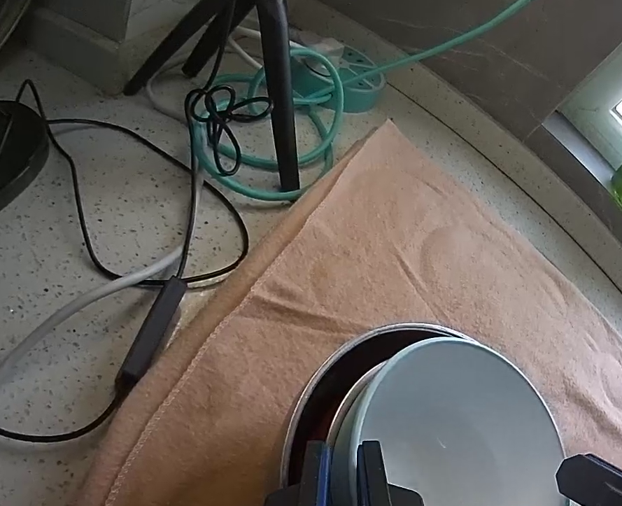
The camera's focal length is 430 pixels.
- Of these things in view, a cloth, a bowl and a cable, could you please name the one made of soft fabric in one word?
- Cloth
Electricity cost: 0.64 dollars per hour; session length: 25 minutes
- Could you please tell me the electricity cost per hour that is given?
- 0.64 dollars per hour
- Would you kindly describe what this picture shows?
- A robot gripper is near some bowls on a brownish cloth, with cables and black legs of a stand on the speckled counter behind.
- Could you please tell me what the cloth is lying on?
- The cloth is lying on a speckled countertop.
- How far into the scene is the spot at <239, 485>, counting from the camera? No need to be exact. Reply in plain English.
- About 18 cm.
